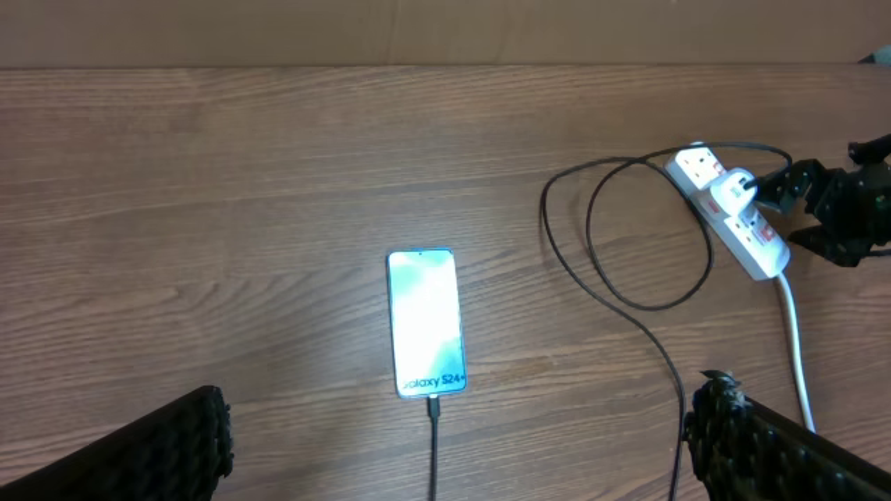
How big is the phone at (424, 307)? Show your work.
Real size ≈ 15.9 cm
Edges: (419, 249), (432, 394)
Size in pixels = √((432 - 419)² + (394 - 249)²) = 146 px
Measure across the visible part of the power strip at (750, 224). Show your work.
Real size ≈ 20.2 cm
Edges: (689, 149), (785, 267)
Size in pixels = √((785 - 689)² + (267 - 149)²) = 152 px
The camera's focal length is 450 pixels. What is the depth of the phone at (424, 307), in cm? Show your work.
Distance = focal length · real size / size in pixels = 450 · 15.9 / 146 = 49.0 cm
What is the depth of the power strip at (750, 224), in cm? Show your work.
Distance = focal length · real size / size in pixels = 450 · 20.2 / 152 = 59.8 cm
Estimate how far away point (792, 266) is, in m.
0.636
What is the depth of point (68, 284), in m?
0.437
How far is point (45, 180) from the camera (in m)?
0.455
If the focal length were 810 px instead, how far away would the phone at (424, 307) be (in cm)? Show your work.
Distance = focal length · real size / size in pixels = 810 · 15.9 / 146 = 88.2 cm
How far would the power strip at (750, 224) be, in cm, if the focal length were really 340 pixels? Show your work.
Distance = focal length · real size / size in pixels = 340 · 20.2 / 152 = 45.2 cm
